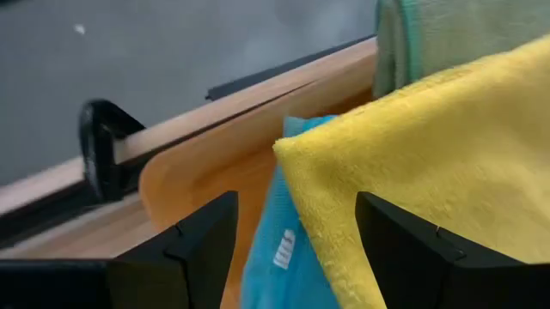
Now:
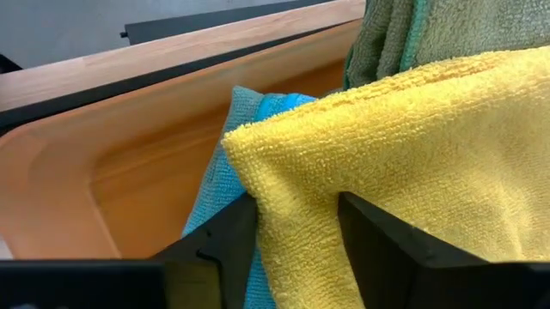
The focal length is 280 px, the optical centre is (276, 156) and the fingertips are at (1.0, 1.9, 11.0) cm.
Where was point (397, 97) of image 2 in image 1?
[403, 102]
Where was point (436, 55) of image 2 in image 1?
[441, 67]
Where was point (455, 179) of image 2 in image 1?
[469, 162]
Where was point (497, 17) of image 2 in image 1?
[492, 29]
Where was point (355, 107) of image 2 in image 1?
[370, 115]
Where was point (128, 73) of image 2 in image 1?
[212, 119]
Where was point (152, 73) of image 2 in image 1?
[227, 117]
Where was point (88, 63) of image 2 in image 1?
[188, 118]
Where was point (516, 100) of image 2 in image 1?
[506, 89]
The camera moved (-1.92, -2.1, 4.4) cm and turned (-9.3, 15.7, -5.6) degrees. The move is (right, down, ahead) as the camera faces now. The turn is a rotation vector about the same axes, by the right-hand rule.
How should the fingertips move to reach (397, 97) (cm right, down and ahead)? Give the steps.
In image 1: (403, 102)
Lens distortion: small
With the camera's turn undone = (403, 102) rotated by (9.3, -15.7, 5.6) degrees = (328, 68)
Shift in x = 328 - 397 = -69 px
Pixels from centre = 328 - 276 = 52 px
Depth = (focal length * move right - pixels from centre * move ahead) / shift = (280 * (-1.92) - 52 * 4.4) / (-69) = (-537.6 - 228.8) / (-69) = -766.4 / (-69) = 11.1 cm
Right of the camera = (x - centre x) * depth / focal length = (397 - 276) * 11.1 / 280 = 4.8 cm
Down from the camera = (y - centre y) * depth / focal length = (97 - 156) * 11.1 / 280 = -2.3 cm
From the fingertips = (right, down, depth) - fingertips = (4.8, -2.3, 11.1) - (1.0, 1.9, 11.0) = (3.8, -4.2, 0.1) cm
Between the fingers? no
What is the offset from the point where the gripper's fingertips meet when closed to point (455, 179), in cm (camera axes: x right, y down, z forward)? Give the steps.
In image 1: (469, 162)
Lens distortion: small
With the camera's turn undone = (469, 162) rotated by (9.3, -15.7, 5.6) degrees = (373, 131)
Shift in x = 373 - 455 = -82 px
Pixels from centre = 373 - 276 = 97 px
Depth = (focal length * move right - pixels from centre * move ahead) / shift = (280 * (-1.92) - 97 * 4.4) / (-82) = (-537.6 - 426.8) / (-82) = -964.4 / (-82) = 11.8 cm
Right of the camera = (x - centre x) * depth / focal length = (455 - 276) * 11.8 / 280 = 7.5 cm
Down from the camera = (y - centre y) * depth / focal length = (179 - 156) * 11.8 / 280 = 1.0 cm
From the fingertips = (right, down, depth) - fingertips = (7.5, 1.0, 11.8) - (1.0, 1.9, 11.0) = (6.5, -0.9, 0.8) cm
Between the fingers? no
